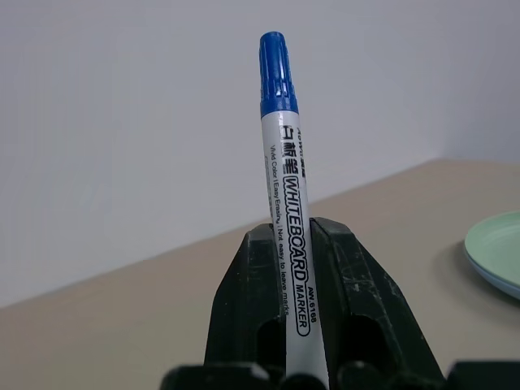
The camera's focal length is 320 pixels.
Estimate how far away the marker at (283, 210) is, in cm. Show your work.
Actual size ≈ 1.1 cm
Endpoints: (271, 212), (307, 209)
Apparent size = sqrt((307 - 271)^2 + (212 - 209)^2) = 36 px
Depth = focal length * actual size / apparent size = 320 * 1.1 / 36 = 9.8 cm
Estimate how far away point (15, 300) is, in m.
0.53
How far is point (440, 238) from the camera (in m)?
0.45
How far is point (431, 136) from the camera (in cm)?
80.5
